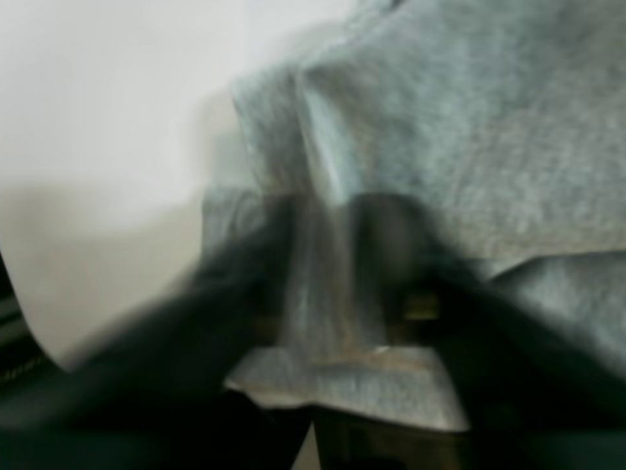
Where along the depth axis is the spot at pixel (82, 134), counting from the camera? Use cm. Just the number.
21.3
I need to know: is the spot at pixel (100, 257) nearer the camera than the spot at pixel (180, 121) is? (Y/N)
N.
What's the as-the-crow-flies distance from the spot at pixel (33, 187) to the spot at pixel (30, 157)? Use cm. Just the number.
1.9
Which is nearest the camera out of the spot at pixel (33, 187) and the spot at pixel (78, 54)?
spot at pixel (78, 54)
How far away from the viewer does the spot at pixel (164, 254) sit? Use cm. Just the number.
21.0
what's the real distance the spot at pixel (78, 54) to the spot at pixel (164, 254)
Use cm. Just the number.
11.6
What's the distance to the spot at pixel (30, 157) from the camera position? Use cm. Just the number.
23.4
